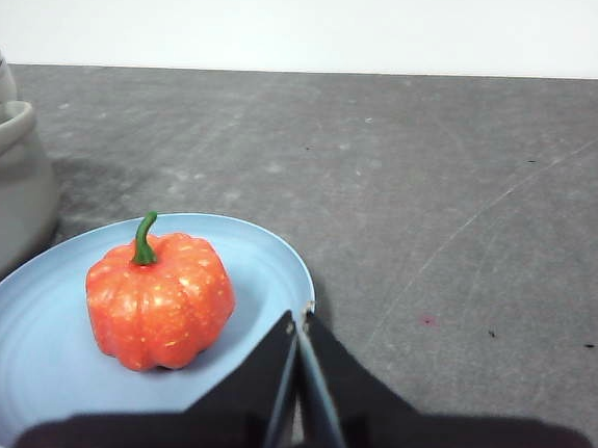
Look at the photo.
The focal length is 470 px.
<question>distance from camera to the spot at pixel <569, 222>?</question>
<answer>about 37.0 cm</answer>
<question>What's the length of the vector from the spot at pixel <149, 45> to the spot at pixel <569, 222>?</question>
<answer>about 70.7 cm</answer>
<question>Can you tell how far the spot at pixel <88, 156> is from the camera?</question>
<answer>about 51.5 cm</answer>
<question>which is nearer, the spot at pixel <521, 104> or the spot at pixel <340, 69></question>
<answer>the spot at pixel <521, 104></answer>
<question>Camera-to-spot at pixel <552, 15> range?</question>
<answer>about 64.5 cm</answer>
